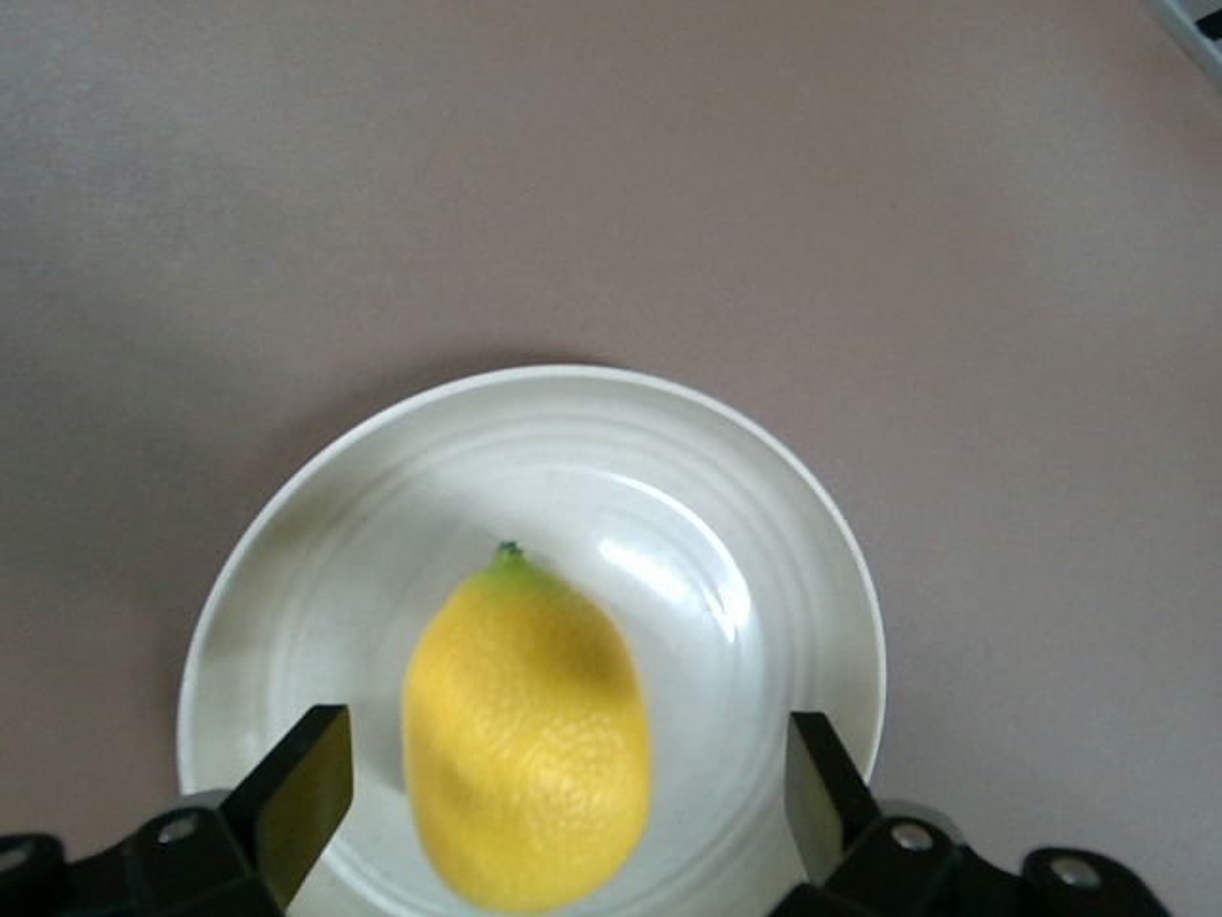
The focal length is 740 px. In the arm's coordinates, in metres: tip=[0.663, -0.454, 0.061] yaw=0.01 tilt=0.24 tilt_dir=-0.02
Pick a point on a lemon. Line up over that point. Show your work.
Lemon: at (524, 707)
Where the gripper would land: (567, 739)
Offset right in the picture ≈ -0.009 m
Offset up in the picture ≈ 0.008 m
Picture right, in the arm's axes = (cos(yaw), sin(yaw)) = (cos(0.01), sin(0.01)) = (1.000, 0.010)
Picture up, in the arm's axes = (-sin(yaw), cos(yaw)) = (-0.010, 1.000)
Move = offset right * picture right + offset up * picture up = -0.009 * (1.000, 0.010) + 0.008 * (-0.010, 1.000) = (-0.009, 0.008) m
Target = tip + move = (0.663, -0.454) + (-0.009, 0.008) = (0.654, -0.446) m
Distance to move = sqrt((-0.009)^2 + 0.008^2) = 0.012 m
Lined up before the move (within 0.02 m)? 0.012 < 0.02, so yes
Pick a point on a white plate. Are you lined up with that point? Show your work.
White plate: at (631, 482)
Where the gripper would land: (567, 739)
Offset right in the picture ≈ 0.031 m
Offset up in the picture ≈ 0.052 m
Picture right, in the arm's axes = (cos(yaw), sin(yaw)) = (cos(0.01), sin(0.01)) = (1.000, 0.010)
Picture up, in the arm's axes = (-sin(yaw), cos(yaw)) = (-0.010, 1.000)
Move = offset right * picture right + offset up * picture up = 0.031 * (1.000, 0.010) + 0.052 * (-0.010, 1.000) = (0.030, 0.052) m
Target = tip + move = (0.663, -0.454) + (0.030, 0.052) = (0.693, -0.402) m
Distance to move = sqrt(0.030^2 + 0.052^2) = 0.060 m
Lined up (within 0.02 m)? 0.060 >= 0.02, so no
